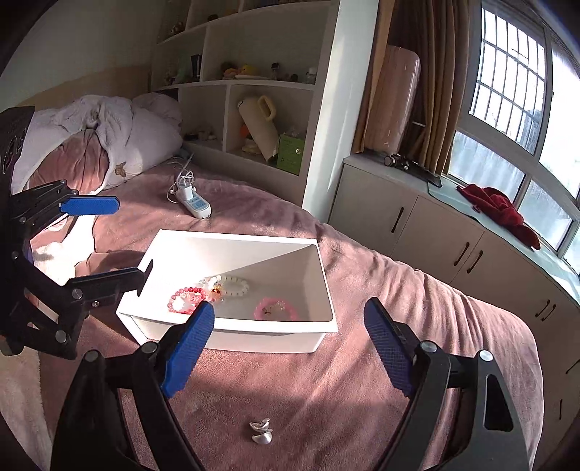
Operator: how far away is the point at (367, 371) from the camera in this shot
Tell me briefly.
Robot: It's about 289 millimeters away.
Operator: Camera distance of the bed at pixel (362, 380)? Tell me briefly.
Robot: Maybe 276 millimeters.
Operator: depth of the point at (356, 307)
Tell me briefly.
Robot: About 394 millimeters from the camera.
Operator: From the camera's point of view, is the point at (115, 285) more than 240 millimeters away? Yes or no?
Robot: no
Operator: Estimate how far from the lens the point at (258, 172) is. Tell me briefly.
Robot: Roughly 771 millimeters from the viewpoint.
